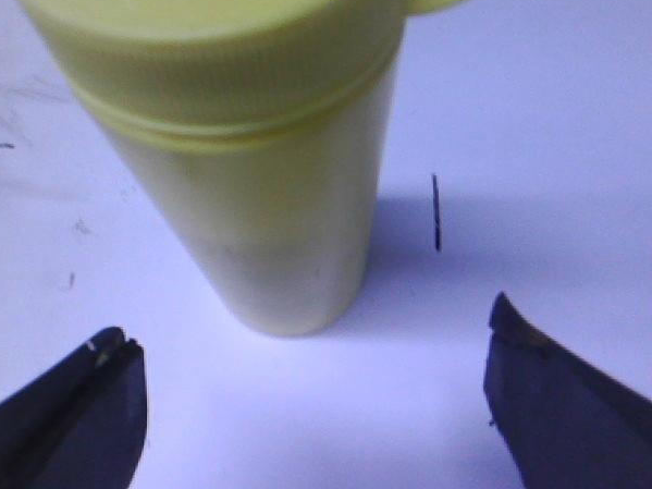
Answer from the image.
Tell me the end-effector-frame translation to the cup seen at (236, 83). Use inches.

Left by 0.5 inches / up by 2.4 inches / back by 0.8 inches

